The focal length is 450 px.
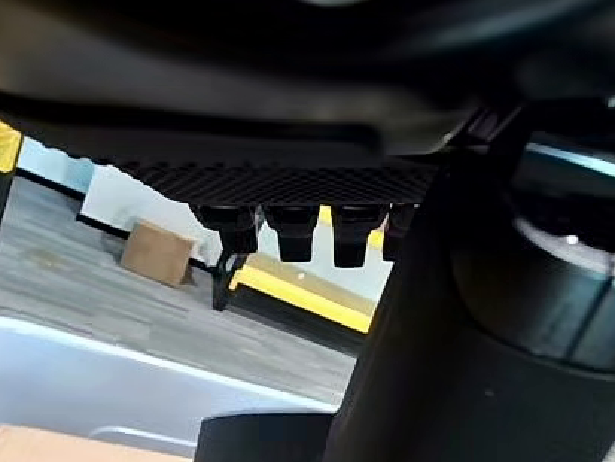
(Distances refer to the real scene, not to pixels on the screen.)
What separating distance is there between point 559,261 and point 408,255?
0.076ft

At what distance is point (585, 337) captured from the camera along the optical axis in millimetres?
59

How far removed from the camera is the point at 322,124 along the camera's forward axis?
0.065 metres

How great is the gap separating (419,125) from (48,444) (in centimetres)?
47.9

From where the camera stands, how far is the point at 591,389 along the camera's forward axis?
60 mm

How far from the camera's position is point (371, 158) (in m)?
0.071

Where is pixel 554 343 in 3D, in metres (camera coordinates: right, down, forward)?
(0.034, 0.016, 0.060)

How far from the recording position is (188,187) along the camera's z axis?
0.088 m

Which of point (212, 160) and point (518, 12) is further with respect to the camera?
point (212, 160)

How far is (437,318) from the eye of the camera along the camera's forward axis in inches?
2.64

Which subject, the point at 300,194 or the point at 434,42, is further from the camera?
the point at 300,194

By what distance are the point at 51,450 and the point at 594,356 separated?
0.479 meters

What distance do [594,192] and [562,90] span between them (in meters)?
0.016

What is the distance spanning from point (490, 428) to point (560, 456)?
0.011 m

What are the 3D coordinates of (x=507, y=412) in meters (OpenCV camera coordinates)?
(0.030, 0.027, 0.064)

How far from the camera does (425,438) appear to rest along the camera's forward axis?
6.9cm

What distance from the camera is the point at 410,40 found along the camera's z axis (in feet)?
0.179

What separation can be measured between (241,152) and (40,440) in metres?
0.462

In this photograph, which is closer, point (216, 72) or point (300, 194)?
point (216, 72)

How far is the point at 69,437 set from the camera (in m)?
0.430

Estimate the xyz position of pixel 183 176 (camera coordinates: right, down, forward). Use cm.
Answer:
(-2.2, -0.9, 8.4)
